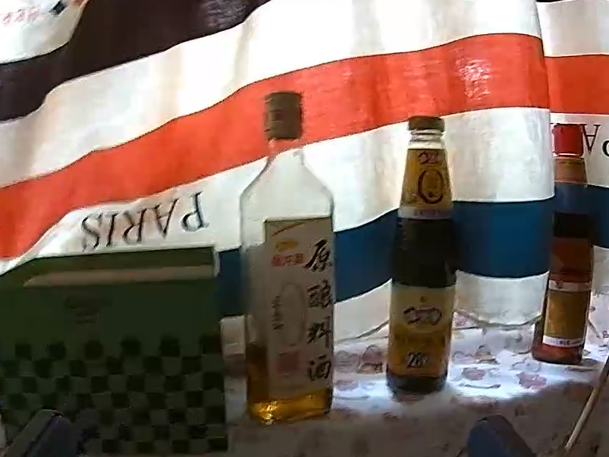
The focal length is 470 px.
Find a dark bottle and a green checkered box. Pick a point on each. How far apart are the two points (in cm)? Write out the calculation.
Dark bottle: at (423, 247), depth: about 37.9 cm
Green checkered box: at (108, 340), depth: about 29.3 cm
Offset across the image: about 24.6 cm
Depth offset = 37.9 - 29.3 = 8.6 cm
Distance = sqrt(offset across the image^2 + depth offset^2) = sqrt(24.6^2 + 8.6^2) = 26.1 cm
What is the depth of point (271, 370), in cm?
35.0
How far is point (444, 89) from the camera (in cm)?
36.0
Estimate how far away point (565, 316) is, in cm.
41.4
